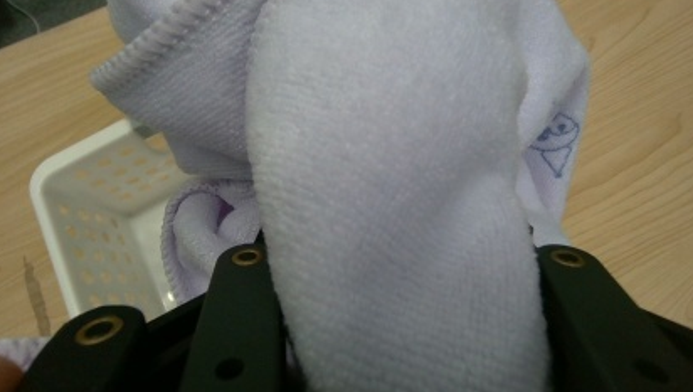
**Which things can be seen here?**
Cloth, basket, gripper fingers, wooden surface

**distance from camera to the basket at pixel column 83, row 219? I need it in cm. Just the number.**
23.9

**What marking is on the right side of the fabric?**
It has a small design in blue outline.

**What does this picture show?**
A black gripper is holding a pale lavender cloth above a wooden surface, with a white plastic basket behind it.

**I need to know if pixel column 281, row 219 is closer than 4 cm to the camera. (Y/N)**
N

